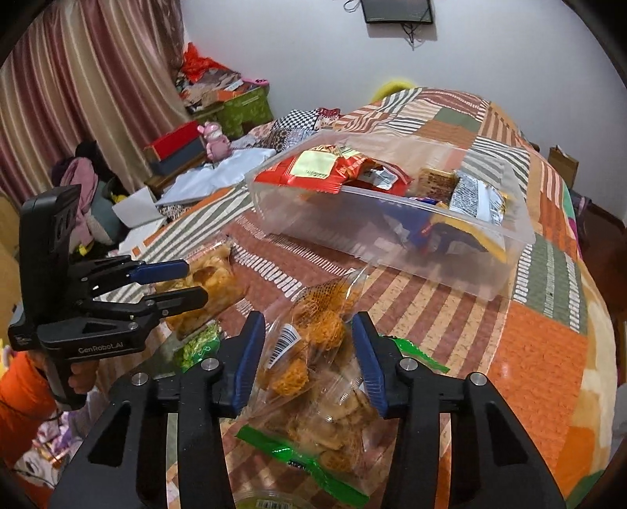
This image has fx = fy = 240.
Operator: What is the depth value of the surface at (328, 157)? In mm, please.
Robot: I'd say 197 millimetres.
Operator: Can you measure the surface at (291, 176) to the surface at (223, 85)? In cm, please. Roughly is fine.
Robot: Roughly 189 centimetres in a straight line.
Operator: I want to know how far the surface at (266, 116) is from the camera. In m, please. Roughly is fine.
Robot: Somewhere near 1.60 metres.
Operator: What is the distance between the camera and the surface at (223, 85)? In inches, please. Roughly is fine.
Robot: Somewhere near 57 inches.
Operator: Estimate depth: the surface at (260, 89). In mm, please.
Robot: That's 1461 millimetres.
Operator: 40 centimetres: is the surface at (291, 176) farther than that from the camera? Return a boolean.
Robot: false
